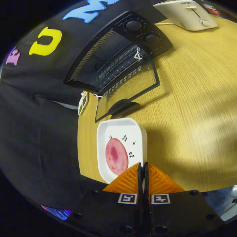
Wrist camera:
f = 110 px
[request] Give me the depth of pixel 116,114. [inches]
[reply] I'd estimate 11.6 in.
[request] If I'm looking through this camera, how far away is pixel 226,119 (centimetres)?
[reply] 10.2 cm from the camera.
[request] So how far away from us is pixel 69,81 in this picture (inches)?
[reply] It's 13.3 in away.
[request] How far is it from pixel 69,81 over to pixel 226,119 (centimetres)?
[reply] 45.1 cm
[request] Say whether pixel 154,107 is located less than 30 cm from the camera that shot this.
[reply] yep
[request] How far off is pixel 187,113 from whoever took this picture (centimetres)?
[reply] 16.4 cm.
